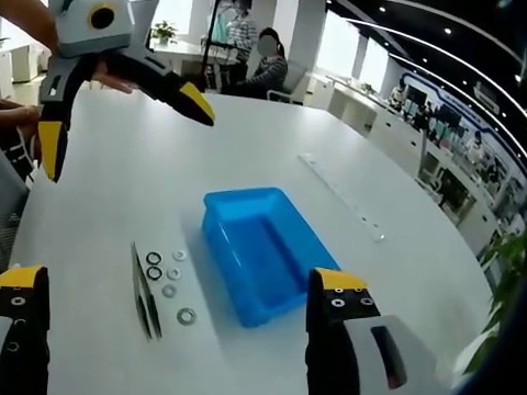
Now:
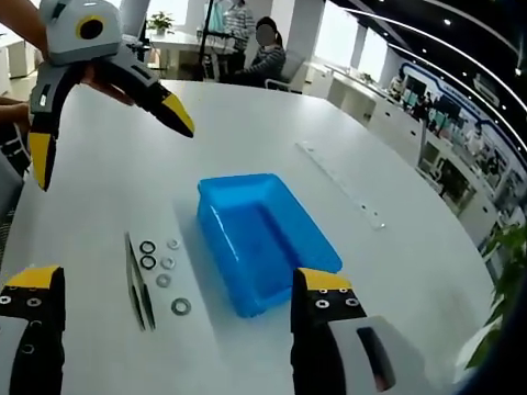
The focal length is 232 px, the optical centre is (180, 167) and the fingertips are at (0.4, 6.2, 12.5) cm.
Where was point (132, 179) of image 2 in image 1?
[137, 190]
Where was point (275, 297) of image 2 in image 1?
[279, 307]
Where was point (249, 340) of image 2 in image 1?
[253, 349]
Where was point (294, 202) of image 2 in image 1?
[297, 215]
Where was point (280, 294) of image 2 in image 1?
[284, 304]
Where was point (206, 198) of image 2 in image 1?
[212, 211]
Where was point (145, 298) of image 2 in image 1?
[152, 308]
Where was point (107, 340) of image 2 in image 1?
[112, 348]
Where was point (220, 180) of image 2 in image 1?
[225, 194]
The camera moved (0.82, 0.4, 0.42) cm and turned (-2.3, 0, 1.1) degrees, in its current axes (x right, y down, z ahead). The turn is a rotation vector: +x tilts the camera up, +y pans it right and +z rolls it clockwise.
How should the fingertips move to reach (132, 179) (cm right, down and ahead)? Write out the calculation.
Match in image 1: (137, 190)
Lens distortion: small
Corrected for the turn = (137, 190) rotated by (2.3, 0, -1.1) degrees = (137, 181)
Parallax in x = 137 − 132 = 5 px, too small to triangulate
Depth ≈ 34.6 cm
Right of the camera = (x − centre x) × depth ÷ focal length = (132 − 180) × 34.6 ÷ 232 = -7.2 cm
Down from the camera = (y − centre y) × depth ÷ focal length = (179 − 167) × 34.6 ÷ 232 = 1.8 cm
From the fingertips = (right, down, depth) − fingertips = (-7.2, 1.8, 34.6) − (0.4, 6.2, 12.5) = (-7.6, -4.4, 22.1) cm
Is that point where the fingertips would close? no
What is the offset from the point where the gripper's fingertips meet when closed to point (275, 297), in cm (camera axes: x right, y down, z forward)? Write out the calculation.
Match in image 1: (279, 307)
Lens distortion: too large to triangulate
Depth ≈ 16.2 cm
Right of the camera ≈ 8.0 cm
Down from the camera ≈ 11.1 cm
From the fingertips = (right, down, depth) − fingertips = (8.0, 11.1, 16.2) − (0.4, 6.2, 12.5) = (7.6, 4.9, 3.7) cm
Is that point where the fingertips would close? no
